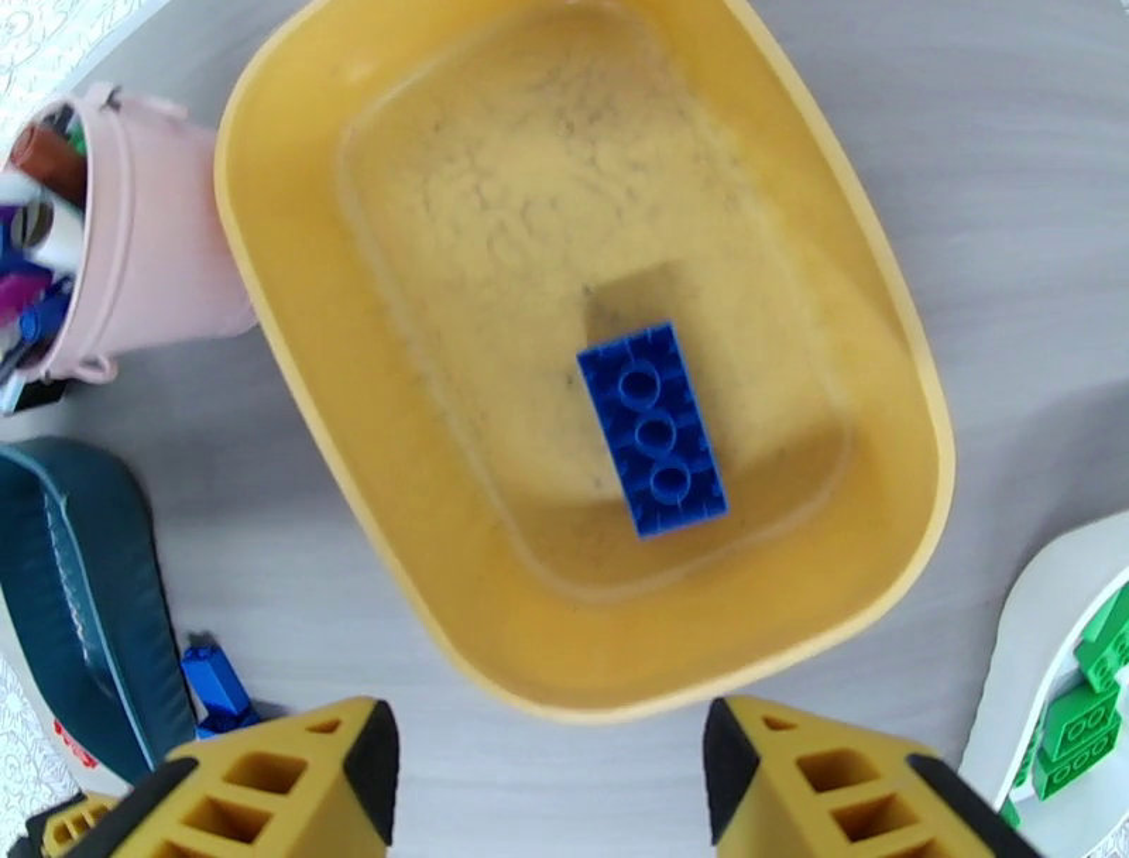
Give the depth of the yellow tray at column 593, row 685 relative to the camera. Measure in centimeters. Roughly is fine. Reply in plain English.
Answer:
The depth of the yellow tray at column 593, row 685 is 18 centimeters.
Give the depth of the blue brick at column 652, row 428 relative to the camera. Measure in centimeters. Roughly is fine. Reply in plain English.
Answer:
The depth of the blue brick at column 652, row 428 is 18 centimeters.
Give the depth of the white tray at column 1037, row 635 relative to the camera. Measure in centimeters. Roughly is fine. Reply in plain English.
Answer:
The depth of the white tray at column 1037, row 635 is 18 centimeters.
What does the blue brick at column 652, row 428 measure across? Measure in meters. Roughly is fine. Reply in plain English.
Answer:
Edge to edge, the blue brick at column 652, row 428 spans 0.03 meters.
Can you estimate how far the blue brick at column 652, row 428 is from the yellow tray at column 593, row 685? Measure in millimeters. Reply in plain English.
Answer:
The segment joining the yellow tray at column 593, row 685 and the blue brick at column 652, row 428 has a length of 83 millimeters.
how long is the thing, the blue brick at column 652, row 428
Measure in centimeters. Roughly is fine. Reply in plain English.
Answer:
The estimated length of the blue brick at column 652, row 428 is 6 centimeters.
